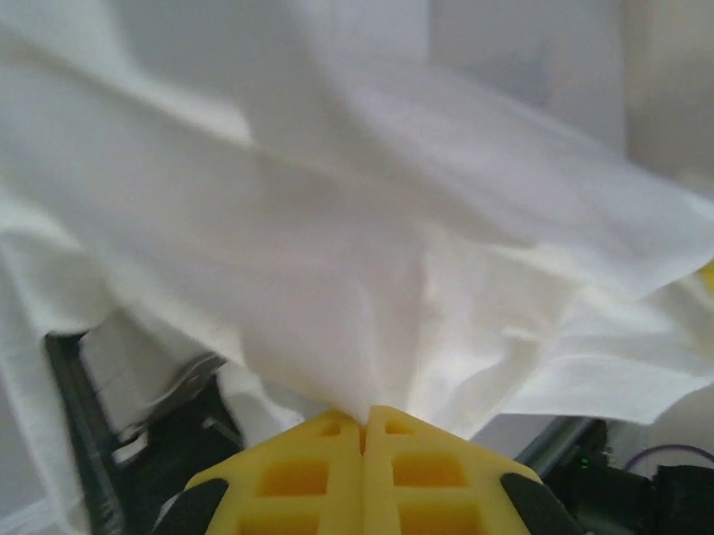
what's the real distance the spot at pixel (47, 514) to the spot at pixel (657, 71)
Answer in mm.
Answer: About 750 mm
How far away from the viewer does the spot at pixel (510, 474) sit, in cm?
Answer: About 6.4 cm
